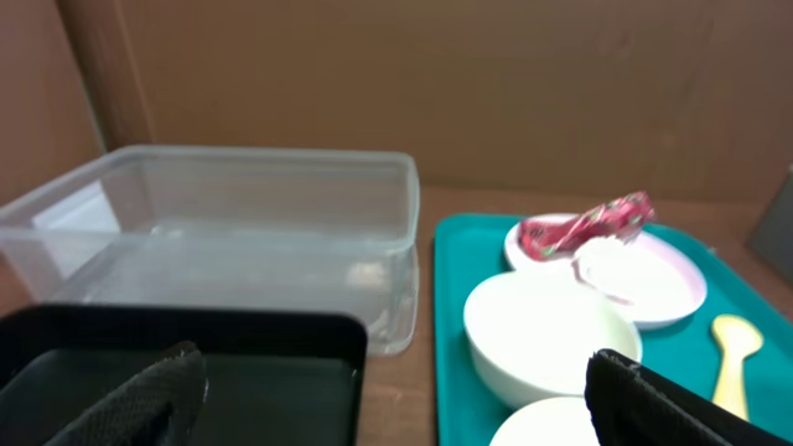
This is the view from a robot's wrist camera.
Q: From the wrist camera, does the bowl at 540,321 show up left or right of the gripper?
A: Right.
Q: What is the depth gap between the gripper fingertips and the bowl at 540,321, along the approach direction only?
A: 0.189 m.
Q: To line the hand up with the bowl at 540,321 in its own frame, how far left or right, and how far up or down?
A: Right: 0.117 m / down: 0.143 m.
